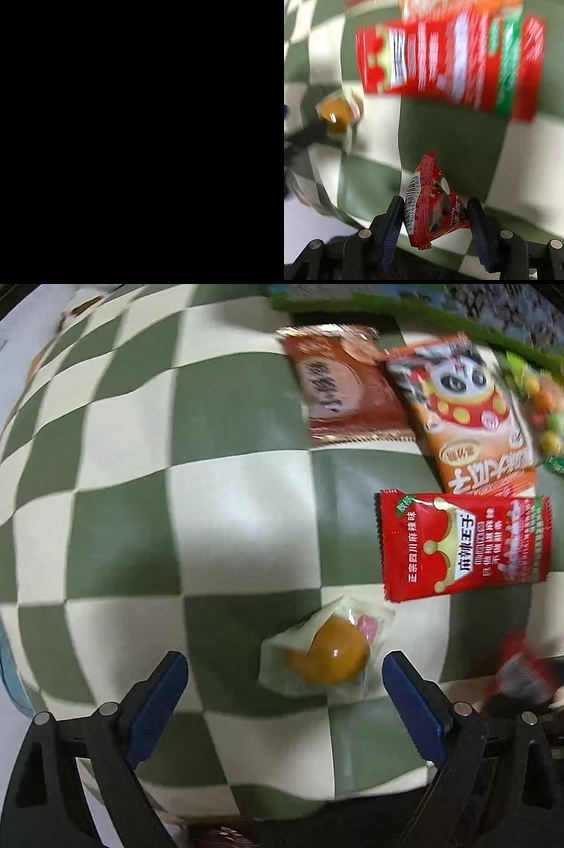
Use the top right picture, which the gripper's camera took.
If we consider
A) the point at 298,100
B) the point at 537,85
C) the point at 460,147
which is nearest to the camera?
the point at 537,85

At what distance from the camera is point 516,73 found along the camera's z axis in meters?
0.091

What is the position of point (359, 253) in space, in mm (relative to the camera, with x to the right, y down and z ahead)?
(-28, 46, 59)

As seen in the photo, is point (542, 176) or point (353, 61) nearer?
point (542, 176)

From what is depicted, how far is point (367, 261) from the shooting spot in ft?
0.195

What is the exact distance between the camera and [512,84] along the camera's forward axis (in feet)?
0.308

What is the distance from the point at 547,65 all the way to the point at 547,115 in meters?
0.032

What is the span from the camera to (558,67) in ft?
0.255

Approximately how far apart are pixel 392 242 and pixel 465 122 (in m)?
0.088

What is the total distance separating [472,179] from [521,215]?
0.051 metres

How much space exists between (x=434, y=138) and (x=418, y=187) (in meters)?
0.043

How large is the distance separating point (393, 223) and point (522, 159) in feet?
0.301

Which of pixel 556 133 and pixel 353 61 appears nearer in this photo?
pixel 556 133

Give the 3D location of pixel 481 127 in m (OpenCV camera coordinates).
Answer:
(0.039, -0.009, 0.114)

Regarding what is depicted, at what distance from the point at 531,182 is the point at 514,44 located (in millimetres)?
95

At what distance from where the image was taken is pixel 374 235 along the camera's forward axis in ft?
0.248

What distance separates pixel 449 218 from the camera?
0.328 ft

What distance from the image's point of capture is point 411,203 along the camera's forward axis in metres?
0.099

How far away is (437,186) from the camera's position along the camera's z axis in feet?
0.344

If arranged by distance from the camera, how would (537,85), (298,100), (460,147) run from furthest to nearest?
(298,100)
(460,147)
(537,85)

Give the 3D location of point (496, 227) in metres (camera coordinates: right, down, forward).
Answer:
(0.036, 0.044, 0.076)

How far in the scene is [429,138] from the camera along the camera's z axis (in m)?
0.134

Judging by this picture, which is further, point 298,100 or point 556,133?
point 298,100
